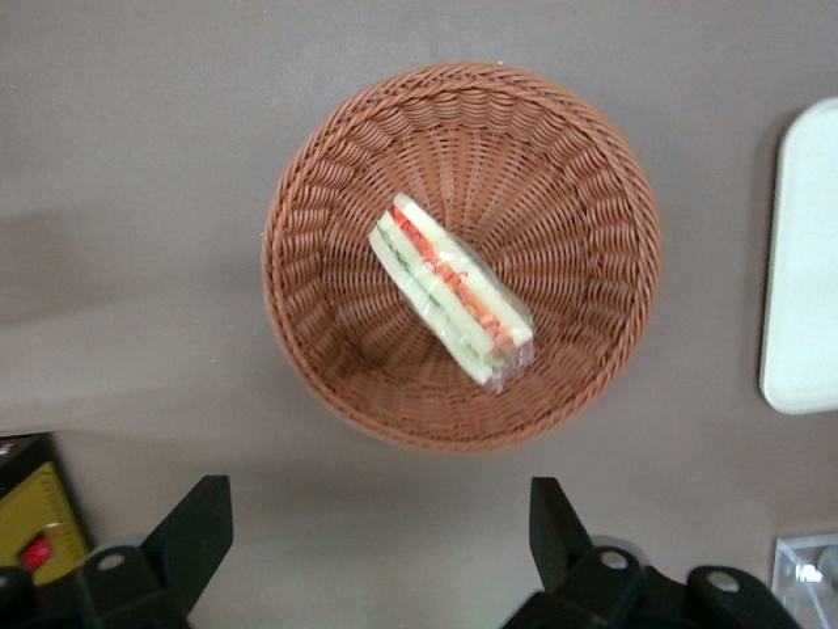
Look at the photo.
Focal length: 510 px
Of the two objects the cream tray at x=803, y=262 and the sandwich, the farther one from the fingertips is the cream tray.
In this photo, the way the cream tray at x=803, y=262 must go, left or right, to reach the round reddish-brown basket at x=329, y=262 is left.
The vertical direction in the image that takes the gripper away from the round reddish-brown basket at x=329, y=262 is down.
